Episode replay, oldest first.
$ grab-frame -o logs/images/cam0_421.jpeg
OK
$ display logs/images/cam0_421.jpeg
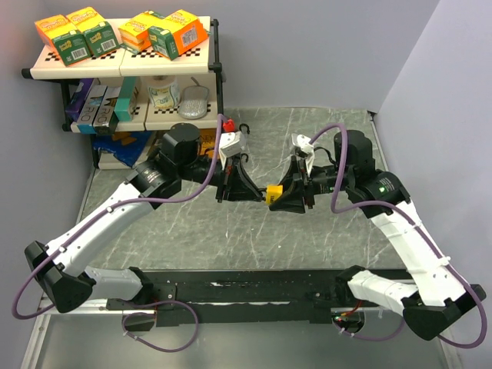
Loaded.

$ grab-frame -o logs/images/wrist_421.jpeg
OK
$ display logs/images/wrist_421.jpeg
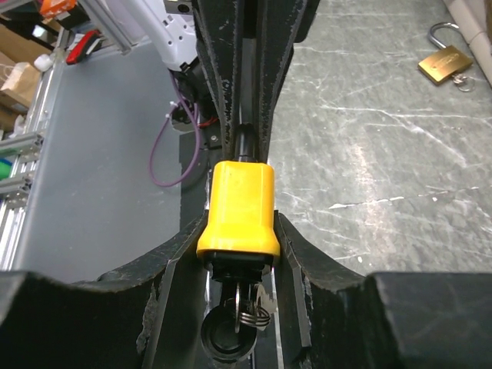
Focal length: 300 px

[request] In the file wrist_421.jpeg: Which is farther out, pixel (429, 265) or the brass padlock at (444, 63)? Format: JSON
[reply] {"answer": "brass padlock at (444, 63)"}
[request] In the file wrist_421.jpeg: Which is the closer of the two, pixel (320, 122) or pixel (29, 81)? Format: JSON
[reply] {"answer": "pixel (320, 122)"}
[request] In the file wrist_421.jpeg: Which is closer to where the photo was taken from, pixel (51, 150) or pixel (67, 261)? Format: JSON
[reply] {"answer": "pixel (67, 261)"}
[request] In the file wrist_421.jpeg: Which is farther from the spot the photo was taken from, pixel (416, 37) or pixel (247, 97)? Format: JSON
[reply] {"answer": "pixel (416, 37)"}
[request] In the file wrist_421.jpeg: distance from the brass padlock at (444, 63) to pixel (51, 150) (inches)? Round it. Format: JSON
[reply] {"answer_in": 33}
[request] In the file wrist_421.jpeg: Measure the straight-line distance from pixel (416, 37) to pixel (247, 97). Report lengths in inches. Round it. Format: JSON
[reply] {"answer_in": 23}
